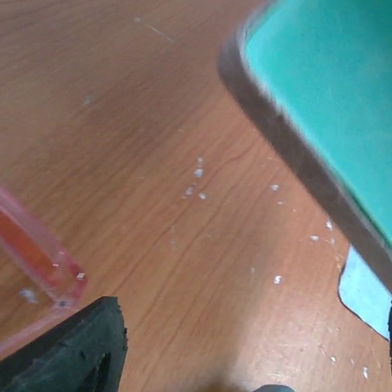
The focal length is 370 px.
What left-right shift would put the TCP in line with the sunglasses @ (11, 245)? Left: 112 mm
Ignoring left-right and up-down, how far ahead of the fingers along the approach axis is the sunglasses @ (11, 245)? 67 mm
